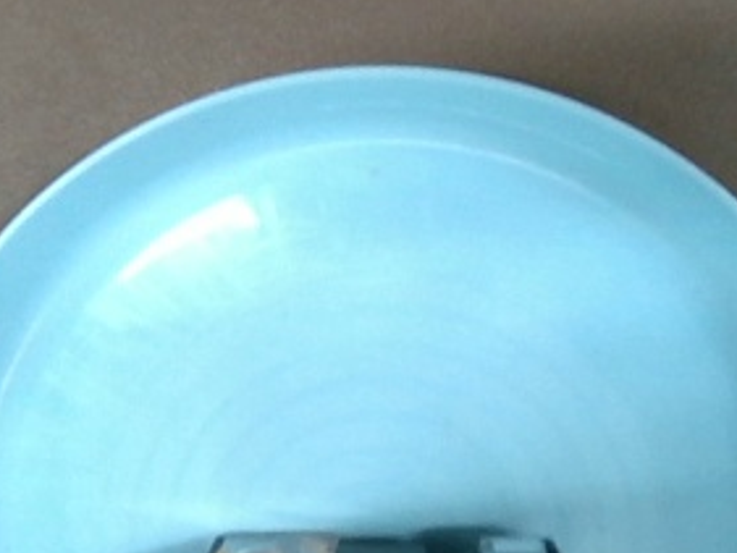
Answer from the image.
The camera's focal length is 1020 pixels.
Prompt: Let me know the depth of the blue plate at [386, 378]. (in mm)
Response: 192mm.

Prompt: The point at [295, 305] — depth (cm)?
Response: 19.1cm.

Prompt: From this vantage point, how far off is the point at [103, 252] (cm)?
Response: 18.8cm.

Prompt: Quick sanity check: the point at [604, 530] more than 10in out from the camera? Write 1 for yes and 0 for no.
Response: 0

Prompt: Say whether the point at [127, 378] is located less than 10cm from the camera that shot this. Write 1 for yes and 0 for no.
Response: 0

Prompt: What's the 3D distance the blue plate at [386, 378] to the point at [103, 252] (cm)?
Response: 5.7cm.

